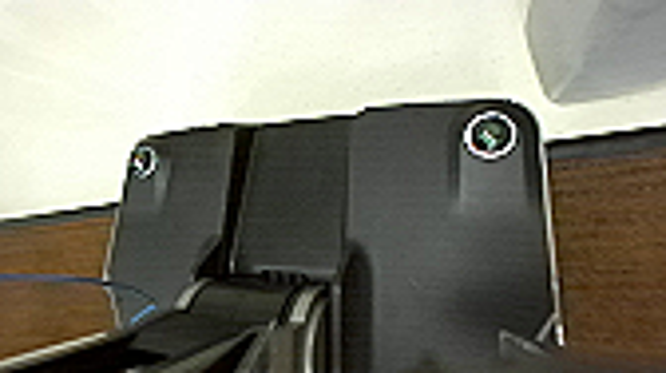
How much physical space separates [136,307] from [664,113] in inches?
35.81

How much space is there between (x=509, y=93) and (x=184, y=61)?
0.81m

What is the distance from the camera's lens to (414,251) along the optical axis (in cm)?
42.5

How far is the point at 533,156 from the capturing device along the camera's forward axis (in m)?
0.41

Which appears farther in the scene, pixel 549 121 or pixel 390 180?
pixel 549 121

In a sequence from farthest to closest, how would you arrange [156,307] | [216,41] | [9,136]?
[9,136] → [216,41] → [156,307]

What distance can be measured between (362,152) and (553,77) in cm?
38.2

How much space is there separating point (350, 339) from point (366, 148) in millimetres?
236

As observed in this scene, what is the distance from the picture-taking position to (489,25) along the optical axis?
0.72 metres

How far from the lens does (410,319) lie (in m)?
0.41

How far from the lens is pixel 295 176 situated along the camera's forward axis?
1.784ft

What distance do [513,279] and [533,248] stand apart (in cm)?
4.1

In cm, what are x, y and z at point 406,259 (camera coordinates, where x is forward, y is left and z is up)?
(42.5, -8.7, -8.8)

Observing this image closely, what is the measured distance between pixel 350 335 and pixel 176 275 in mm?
283

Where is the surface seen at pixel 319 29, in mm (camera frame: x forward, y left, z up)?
(847, 32, 371)

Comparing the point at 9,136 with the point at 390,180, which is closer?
the point at 390,180

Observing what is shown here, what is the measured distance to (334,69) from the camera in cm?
82.2

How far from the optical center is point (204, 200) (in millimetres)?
549

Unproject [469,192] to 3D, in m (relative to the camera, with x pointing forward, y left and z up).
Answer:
(0.421, -0.161, -0.007)

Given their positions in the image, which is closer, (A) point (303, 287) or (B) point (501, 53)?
(A) point (303, 287)

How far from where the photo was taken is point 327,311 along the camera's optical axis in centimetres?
39.0

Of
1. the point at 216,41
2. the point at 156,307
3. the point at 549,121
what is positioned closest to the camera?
the point at 156,307

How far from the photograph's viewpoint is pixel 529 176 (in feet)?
1.33
